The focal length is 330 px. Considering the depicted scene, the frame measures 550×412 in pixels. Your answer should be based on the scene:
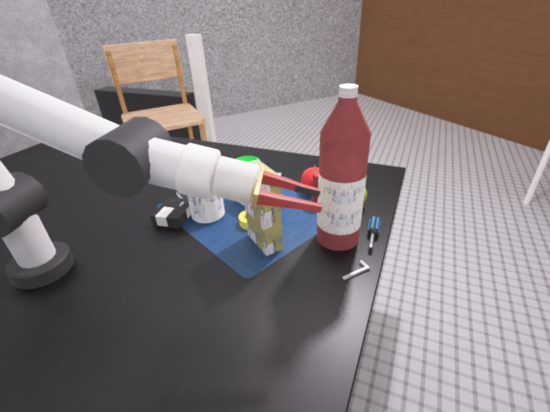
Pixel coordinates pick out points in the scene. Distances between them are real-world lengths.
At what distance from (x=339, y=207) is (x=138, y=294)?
397mm

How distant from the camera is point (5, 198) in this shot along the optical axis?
53.7 centimetres

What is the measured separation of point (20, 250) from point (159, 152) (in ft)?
1.251

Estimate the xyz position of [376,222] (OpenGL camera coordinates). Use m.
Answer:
(0.218, -0.035, -0.711)

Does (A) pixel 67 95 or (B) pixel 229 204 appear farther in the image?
(A) pixel 67 95

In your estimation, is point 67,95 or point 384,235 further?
point 67,95

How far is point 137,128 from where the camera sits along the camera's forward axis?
1.409 ft

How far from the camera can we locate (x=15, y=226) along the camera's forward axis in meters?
0.553

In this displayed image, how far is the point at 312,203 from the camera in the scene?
43.9 centimetres

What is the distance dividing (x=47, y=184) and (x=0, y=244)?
29.0cm

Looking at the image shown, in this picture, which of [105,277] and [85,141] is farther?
[105,277]

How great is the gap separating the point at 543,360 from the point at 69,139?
4.741 ft

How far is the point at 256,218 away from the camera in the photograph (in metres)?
0.650

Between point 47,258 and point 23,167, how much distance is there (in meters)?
0.651

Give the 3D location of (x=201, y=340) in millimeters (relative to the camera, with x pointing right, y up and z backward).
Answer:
(-113, -206, -507)

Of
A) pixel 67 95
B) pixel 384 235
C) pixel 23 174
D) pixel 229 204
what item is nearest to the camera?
pixel 23 174

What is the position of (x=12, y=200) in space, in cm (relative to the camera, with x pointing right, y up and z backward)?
(-43.0, 0.8, -54.3)

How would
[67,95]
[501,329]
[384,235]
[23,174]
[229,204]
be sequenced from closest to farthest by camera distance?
[23,174], [384,235], [229,204], [501,329], [67,95]

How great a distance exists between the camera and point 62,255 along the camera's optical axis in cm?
63.8

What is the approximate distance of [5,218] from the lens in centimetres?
52.8

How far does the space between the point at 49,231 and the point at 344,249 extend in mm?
672

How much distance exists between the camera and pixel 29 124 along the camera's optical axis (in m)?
0.421

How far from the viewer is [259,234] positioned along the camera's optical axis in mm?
660
